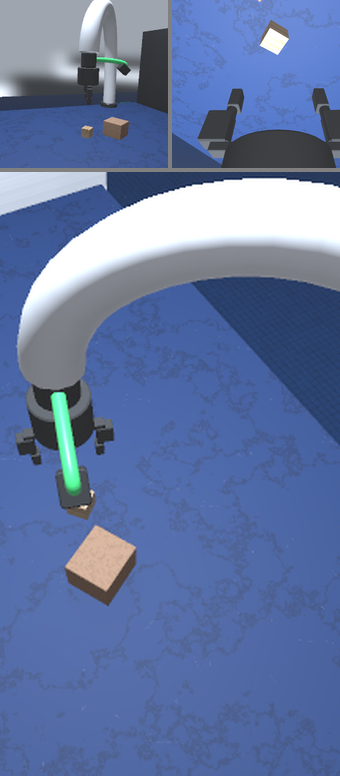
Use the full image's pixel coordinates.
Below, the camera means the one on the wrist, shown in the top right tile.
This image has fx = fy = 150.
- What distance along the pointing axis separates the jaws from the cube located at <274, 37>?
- Still 0.087 metres.
